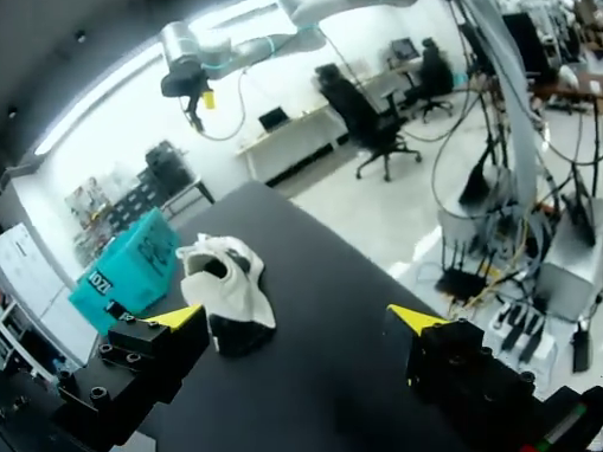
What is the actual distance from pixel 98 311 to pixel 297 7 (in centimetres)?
88.9

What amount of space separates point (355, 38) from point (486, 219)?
3.812 m

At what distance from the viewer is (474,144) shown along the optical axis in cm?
185.0

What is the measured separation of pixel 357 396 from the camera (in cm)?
18.4

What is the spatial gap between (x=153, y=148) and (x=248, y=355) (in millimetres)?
2989

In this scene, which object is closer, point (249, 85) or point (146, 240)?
point (146, 240)

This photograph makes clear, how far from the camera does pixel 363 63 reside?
10.882ft

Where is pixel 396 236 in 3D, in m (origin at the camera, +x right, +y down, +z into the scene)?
(0.592, 0.067, 1.490)

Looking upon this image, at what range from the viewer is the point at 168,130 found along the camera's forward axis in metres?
2.735

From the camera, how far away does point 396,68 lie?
318.8 cm

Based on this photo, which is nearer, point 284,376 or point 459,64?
point 284,376

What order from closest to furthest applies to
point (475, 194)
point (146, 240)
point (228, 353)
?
point (228, 353) → point (146, 240) → point (475, 194)

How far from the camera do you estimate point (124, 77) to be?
7.468ft

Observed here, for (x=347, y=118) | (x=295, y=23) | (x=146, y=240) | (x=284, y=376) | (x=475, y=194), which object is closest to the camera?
(x=284, y=376)

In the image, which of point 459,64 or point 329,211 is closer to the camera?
point 329,211

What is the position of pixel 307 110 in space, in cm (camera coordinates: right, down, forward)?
(8.0, -147.6, 297.0)

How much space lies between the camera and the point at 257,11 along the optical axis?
2.565 m

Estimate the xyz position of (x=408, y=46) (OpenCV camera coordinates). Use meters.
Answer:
(1.945, -3.192, 3.345)

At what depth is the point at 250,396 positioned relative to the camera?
0.228 m

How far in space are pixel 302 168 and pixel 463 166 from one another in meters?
2.286

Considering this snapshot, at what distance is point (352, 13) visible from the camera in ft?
9.721

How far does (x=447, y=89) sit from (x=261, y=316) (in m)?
4.189

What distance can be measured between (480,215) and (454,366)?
3.259 feet
